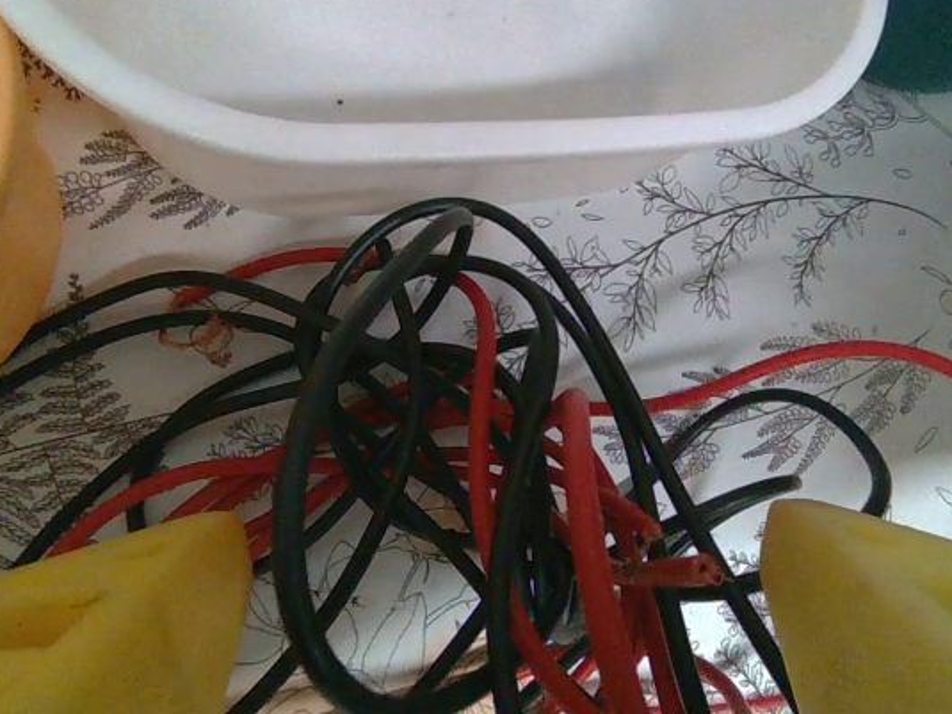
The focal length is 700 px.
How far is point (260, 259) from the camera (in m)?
0.15
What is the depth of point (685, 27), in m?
0.18
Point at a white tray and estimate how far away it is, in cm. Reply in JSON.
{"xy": [451, 127], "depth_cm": 10.2}
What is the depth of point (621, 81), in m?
0.19
